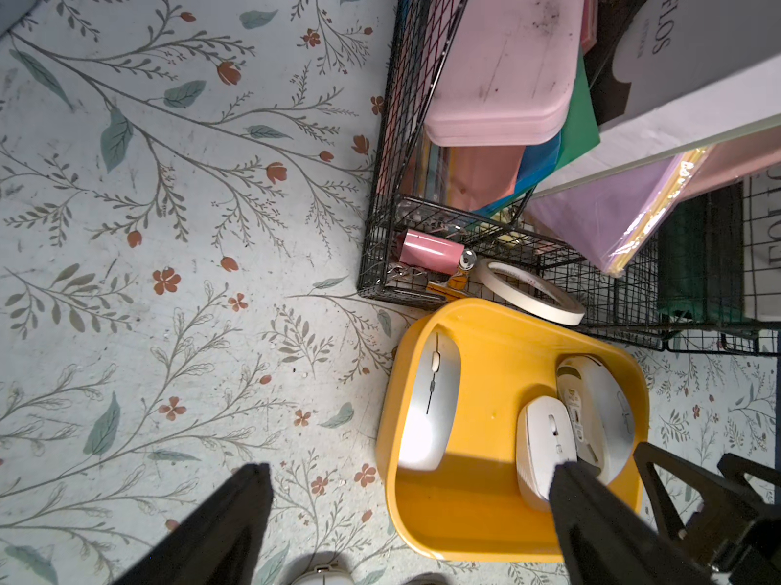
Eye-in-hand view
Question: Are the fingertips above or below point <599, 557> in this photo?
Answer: above

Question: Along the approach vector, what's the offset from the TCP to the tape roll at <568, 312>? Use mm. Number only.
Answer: 149

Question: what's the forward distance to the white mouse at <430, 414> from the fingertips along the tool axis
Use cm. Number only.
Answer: 12.4

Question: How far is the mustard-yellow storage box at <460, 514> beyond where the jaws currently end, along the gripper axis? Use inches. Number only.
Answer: 3.7

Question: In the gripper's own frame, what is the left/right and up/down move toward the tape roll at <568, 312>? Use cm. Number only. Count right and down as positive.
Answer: [12.0, 3.5]

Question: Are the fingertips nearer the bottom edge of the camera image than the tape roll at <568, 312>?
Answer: yes

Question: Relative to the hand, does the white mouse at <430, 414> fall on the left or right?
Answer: right

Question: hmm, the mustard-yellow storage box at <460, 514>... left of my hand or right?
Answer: right

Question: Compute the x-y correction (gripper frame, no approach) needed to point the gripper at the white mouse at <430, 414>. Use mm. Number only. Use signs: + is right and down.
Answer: [19, 105]

